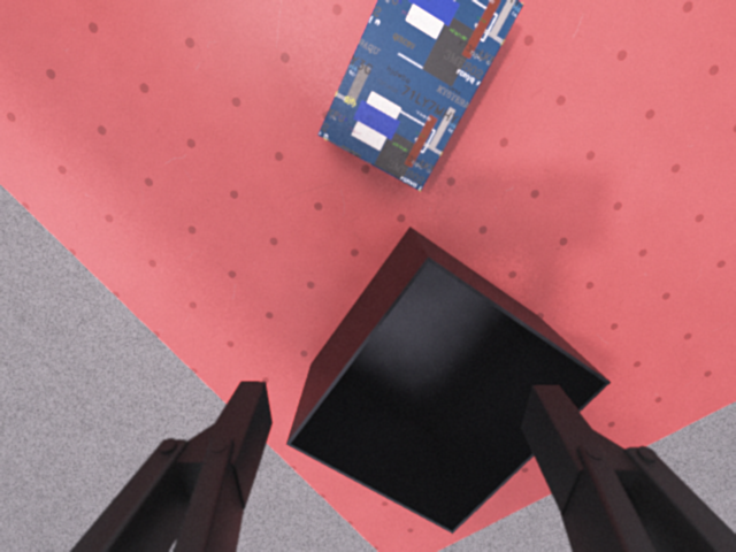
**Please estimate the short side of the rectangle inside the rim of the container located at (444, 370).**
Roughly 11.5 centimeters.

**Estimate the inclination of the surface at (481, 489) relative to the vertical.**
Roughly 0 degrees.

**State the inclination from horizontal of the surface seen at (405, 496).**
Roughly 90 degrees.

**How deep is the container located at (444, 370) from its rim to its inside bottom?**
Roughly 8.2 centimeters.

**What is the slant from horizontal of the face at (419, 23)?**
Roughly 0 degrees.

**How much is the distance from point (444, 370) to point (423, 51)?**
Roughly 21.4 centimeters.

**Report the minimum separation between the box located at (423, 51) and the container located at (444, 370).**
Roughly 2.6 centimeters.

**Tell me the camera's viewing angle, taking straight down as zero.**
Roughly 18 degrees.

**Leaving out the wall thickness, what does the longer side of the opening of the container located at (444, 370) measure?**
Roughly 12.8 centimeters.

